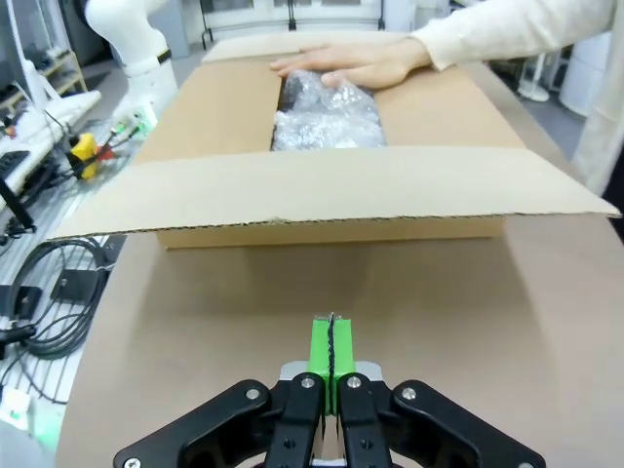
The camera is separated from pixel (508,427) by 20.1cm.
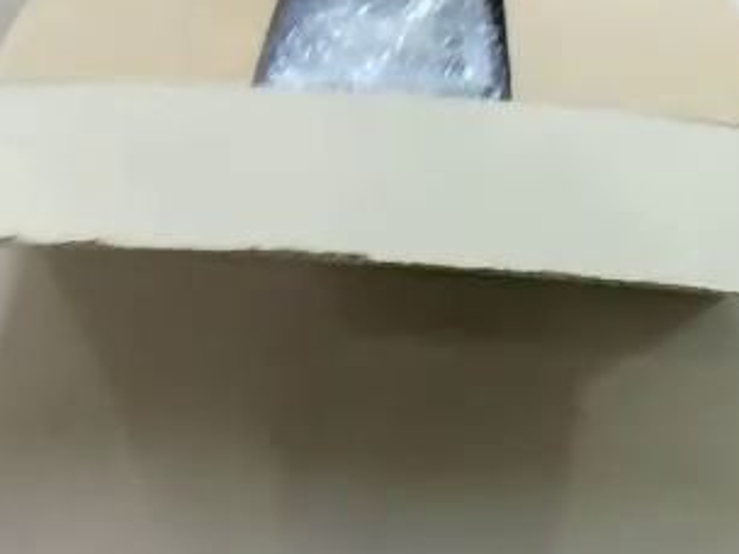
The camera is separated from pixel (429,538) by 33.5cm.
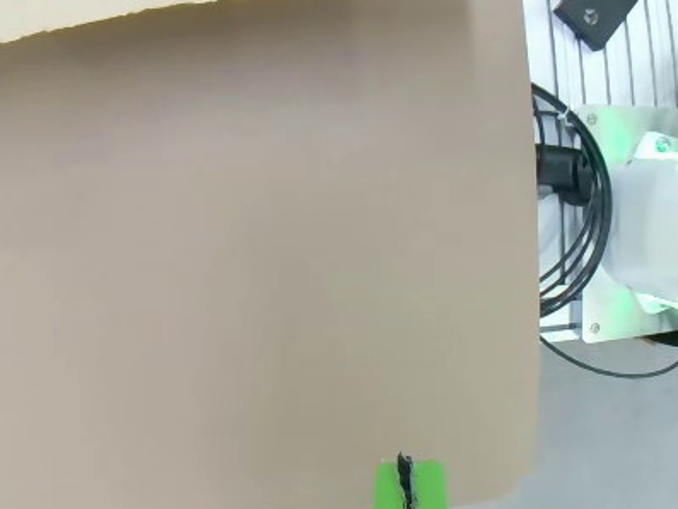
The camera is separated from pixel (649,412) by 141.2cm.
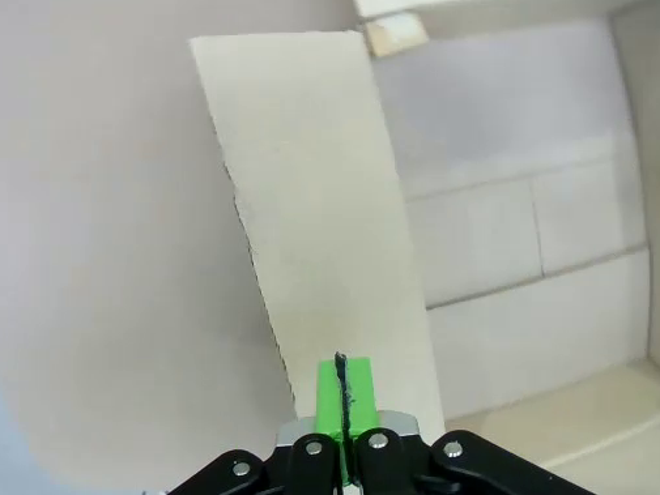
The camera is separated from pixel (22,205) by 40.1cm.
